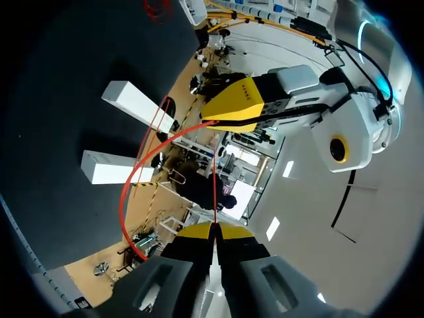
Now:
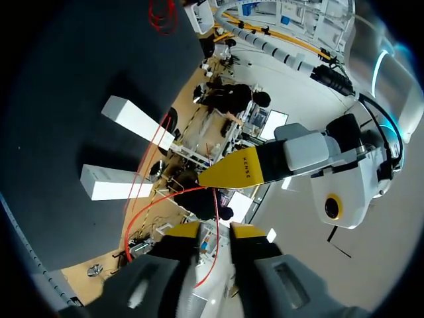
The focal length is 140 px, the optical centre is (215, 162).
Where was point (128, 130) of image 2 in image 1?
[127, 115]
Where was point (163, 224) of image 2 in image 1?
[166, 217]
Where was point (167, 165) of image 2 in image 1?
[167, 157]
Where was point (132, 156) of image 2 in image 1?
[132, 142]
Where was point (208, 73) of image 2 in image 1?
[203, 63]
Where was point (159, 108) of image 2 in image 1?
[157, 93]
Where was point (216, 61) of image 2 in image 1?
[211, 51]
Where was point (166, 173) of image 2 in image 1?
[167, 165]
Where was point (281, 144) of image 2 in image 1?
[275, 74]
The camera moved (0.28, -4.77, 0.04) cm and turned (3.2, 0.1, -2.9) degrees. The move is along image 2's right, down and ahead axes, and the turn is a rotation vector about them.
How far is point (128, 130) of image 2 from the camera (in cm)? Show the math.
In image 1: (127, 115)
Lens distortion: too large to triangulate
Estimated depth ~ 42.1 cm
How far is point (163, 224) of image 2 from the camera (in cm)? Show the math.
In image 1: (166, 217)
Lens distortion: too large to triangulate
Estimated depth ~ 303.8 cm
